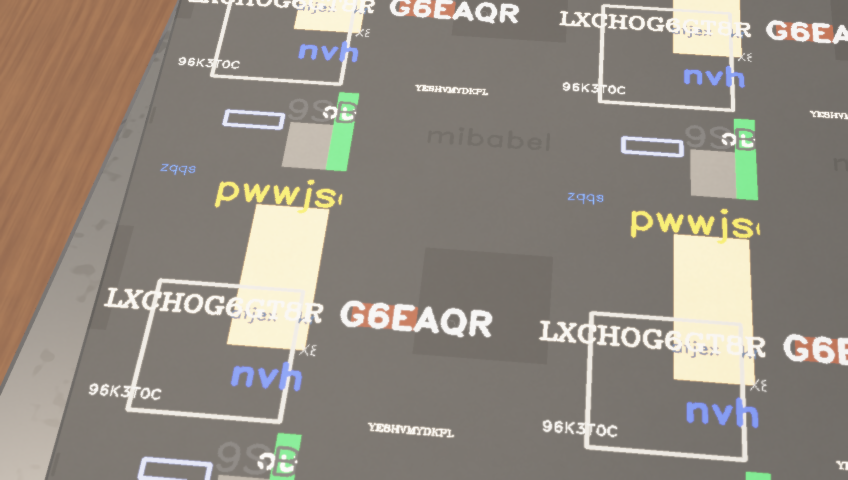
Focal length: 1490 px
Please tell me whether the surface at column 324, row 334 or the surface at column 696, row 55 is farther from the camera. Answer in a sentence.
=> Between the surface at column 324, row 334 and the surface at column 696, row 55, the object deeper in the scene is the surface at column 696, row 55.
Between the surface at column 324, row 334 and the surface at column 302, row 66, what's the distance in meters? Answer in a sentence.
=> Between the surface at column 324, row 334 and the surface at column 302, row 66, the distance is 0.068 m.
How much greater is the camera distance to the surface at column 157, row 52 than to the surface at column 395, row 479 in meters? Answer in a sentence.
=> Taking the surface at column 395, row 479 as the reference, the surface at column 157, row 52 is farther away by 0.148 m.
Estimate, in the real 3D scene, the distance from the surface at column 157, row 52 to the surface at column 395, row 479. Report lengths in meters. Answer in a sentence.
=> The actual distance between the surface at column 157, row 52 and the surface at column 395, row 479 is close to 0.186 m.
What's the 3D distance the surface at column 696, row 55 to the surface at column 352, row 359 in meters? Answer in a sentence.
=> The distance from the surface at column 696, row 55 to the surface at column 352, row 359 is 0.103 m.
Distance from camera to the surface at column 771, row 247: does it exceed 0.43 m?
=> no
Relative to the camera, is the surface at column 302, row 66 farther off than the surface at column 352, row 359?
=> yes
